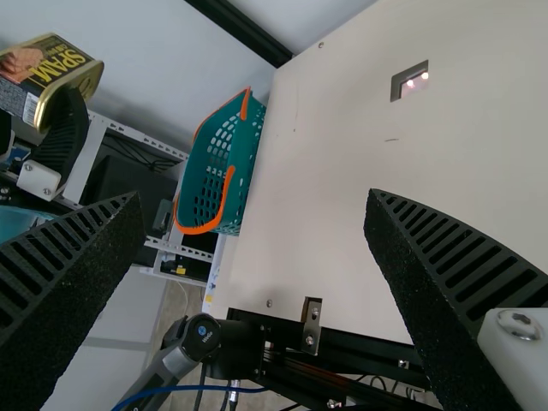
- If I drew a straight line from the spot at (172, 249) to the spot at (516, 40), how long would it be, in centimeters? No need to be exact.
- 122 cm
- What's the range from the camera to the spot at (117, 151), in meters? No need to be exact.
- 1.40 m
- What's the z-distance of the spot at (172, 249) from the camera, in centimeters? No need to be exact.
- 133 cm
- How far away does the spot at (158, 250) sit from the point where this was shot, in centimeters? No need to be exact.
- 141 cm
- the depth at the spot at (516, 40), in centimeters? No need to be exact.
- 40 cm
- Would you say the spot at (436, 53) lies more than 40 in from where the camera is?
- no
